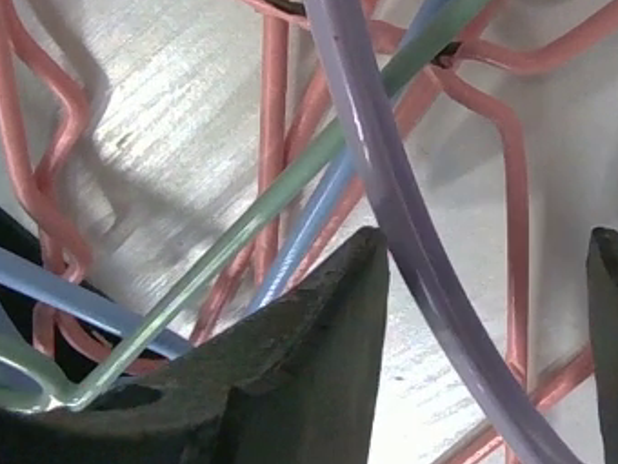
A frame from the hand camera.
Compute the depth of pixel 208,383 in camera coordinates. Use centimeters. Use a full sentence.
The distance from the camera to pixel 208,383 is 8.3 centimeters.
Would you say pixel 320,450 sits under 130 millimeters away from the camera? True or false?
true
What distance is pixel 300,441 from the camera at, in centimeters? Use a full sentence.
The range from the camera to pixel 300,441 is 8.1 centimeters.
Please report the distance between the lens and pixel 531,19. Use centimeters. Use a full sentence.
Pixel 531,19 has a depth from the camera of 12.7 centimeters.
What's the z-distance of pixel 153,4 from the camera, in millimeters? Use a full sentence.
Along the camera's viewing axis, pixel 153,4 is 152 millimeters out.
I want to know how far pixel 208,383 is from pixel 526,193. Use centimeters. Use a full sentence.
distance from pixel 208,383 to pixel 526,193 is roughly 8.4 centimeters
